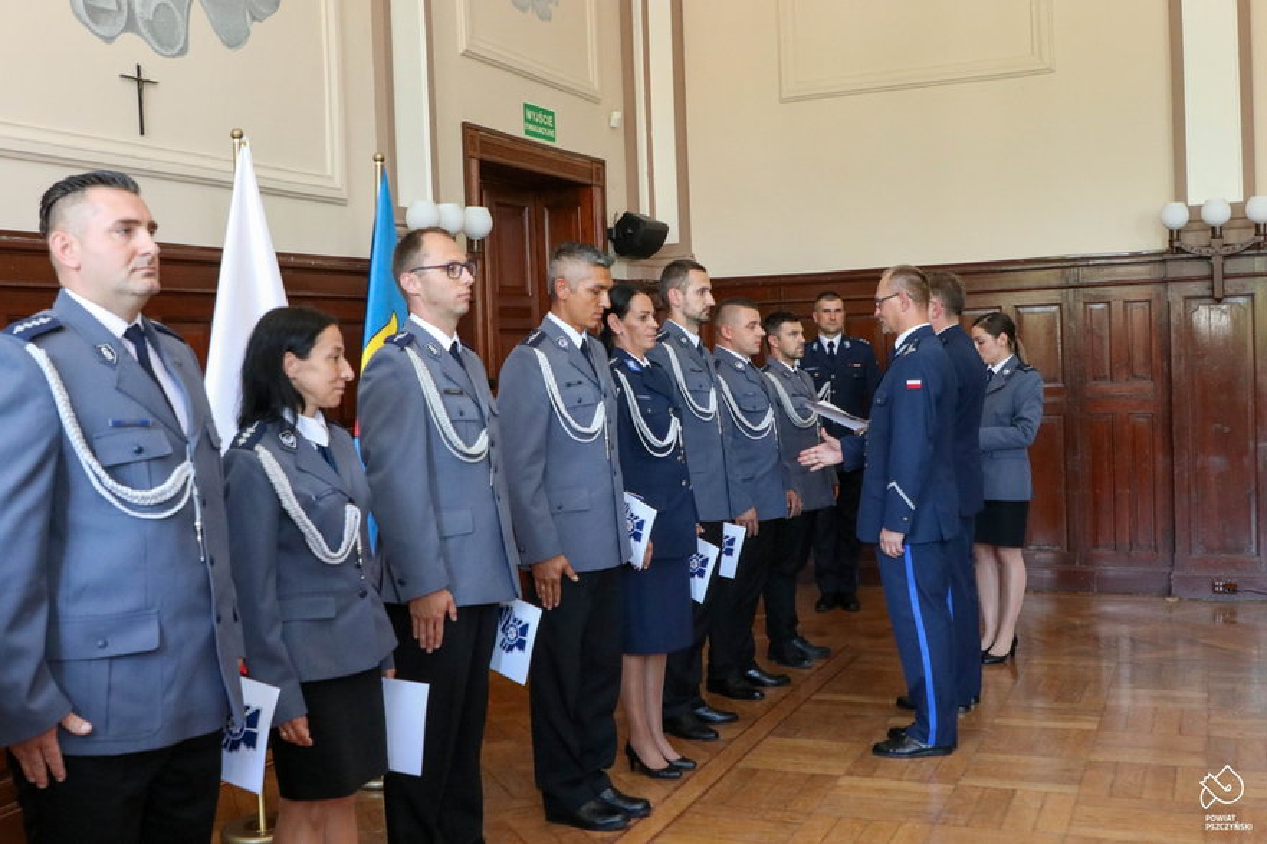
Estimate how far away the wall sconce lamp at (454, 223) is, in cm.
506.6
